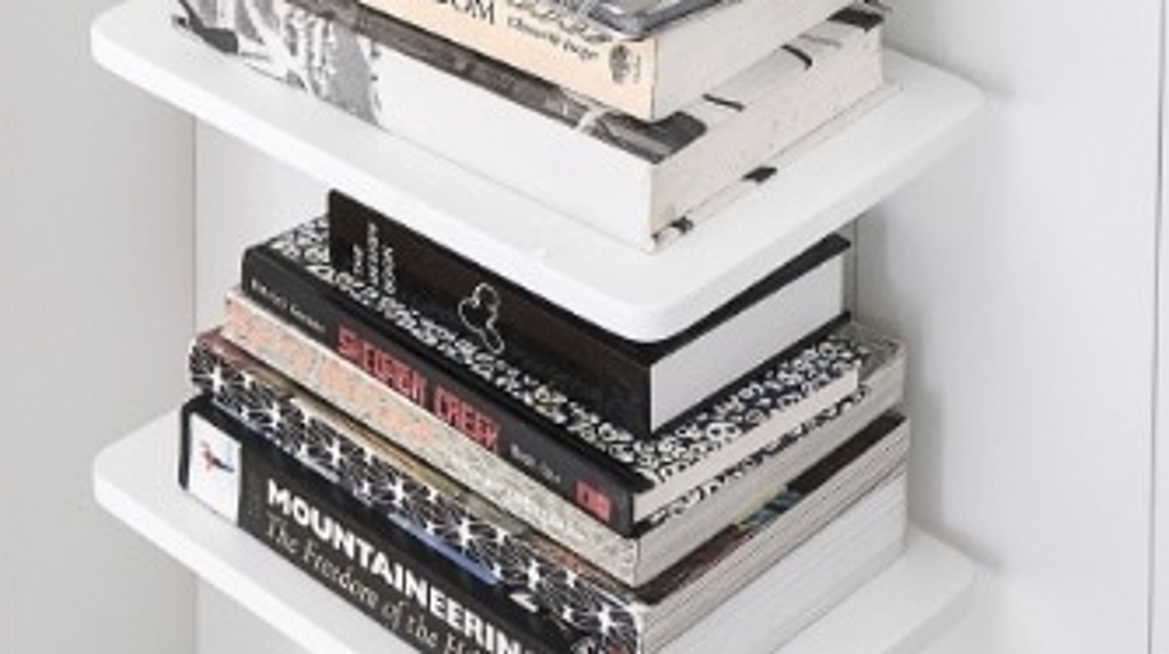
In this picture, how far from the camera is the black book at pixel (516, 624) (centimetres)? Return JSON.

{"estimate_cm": 177.9}

